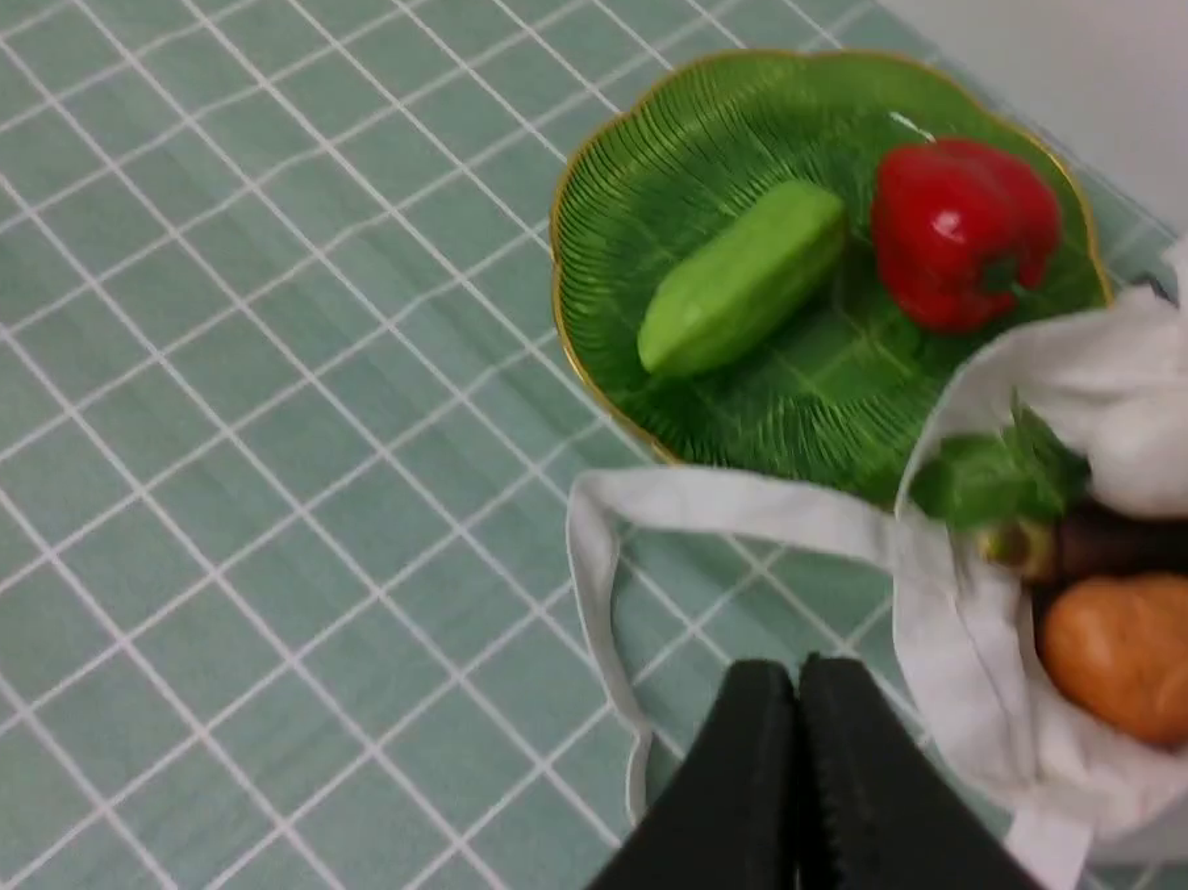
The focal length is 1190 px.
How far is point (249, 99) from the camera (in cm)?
56.6
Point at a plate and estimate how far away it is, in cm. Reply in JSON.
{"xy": [755, 118], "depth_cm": 57.8}
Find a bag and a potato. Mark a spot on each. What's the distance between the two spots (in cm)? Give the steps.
Bag: at (1118, 802), depth ≈ 40.1 cm
Potato: at (1159, 642), depth ≈ 43.3 cm
Offset across the image ≈ 5.4 cm
Depth offset = 43.3 − 40.1 = 3.2 cm
Straight-line distance = √(offset across the image² + depth offset²) = √(5.4² + 3.2²) = 6.3 cm
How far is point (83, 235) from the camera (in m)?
0.519
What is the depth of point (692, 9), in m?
0.643
